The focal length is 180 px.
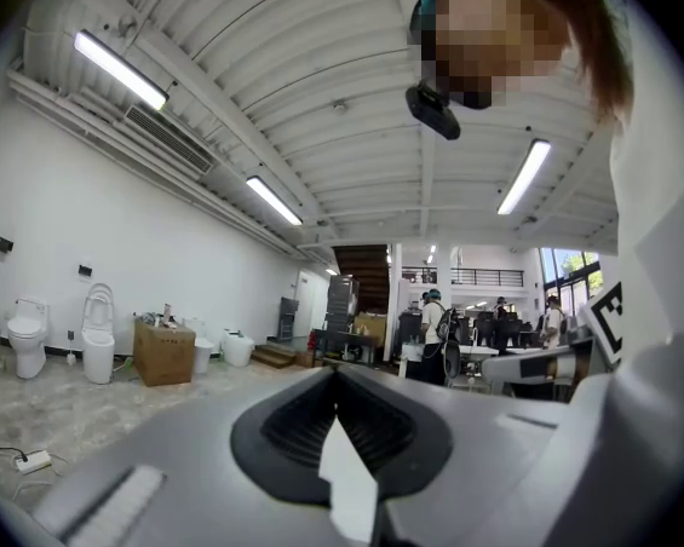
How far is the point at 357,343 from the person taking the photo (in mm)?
2667

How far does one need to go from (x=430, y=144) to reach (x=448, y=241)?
6.875 ft

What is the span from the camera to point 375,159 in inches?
74.49

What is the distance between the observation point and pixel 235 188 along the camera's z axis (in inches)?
99.30

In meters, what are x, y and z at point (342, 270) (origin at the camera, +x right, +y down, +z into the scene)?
(0.003, -0.078, 4.606)

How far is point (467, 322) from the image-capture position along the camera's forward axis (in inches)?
109.89

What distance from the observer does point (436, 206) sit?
226.0 centimetres

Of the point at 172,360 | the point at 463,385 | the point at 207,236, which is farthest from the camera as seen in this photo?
the point at 207,236

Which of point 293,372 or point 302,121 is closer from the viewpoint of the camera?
point 302,121

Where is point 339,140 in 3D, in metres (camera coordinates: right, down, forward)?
(-0.009, -1.407, 1.695)

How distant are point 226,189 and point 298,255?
2.33m

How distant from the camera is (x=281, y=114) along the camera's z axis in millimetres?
1380

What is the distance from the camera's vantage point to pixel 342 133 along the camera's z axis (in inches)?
63.19

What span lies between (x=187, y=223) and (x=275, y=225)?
69.36 inches

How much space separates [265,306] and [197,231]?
215.8cm

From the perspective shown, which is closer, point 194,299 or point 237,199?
point 194,299

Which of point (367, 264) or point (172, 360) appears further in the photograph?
point (367, 264)

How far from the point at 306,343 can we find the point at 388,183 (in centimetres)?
409.7

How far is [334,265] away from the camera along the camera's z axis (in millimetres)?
5700

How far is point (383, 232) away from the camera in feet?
11.13

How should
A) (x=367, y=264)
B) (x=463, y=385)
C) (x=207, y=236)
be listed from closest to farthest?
(x=463, y=385) → (x=207, y=236) → (x=367, y=264)

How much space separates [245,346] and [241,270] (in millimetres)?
1466

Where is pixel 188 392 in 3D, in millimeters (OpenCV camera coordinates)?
(-1635, 1279, 1339)
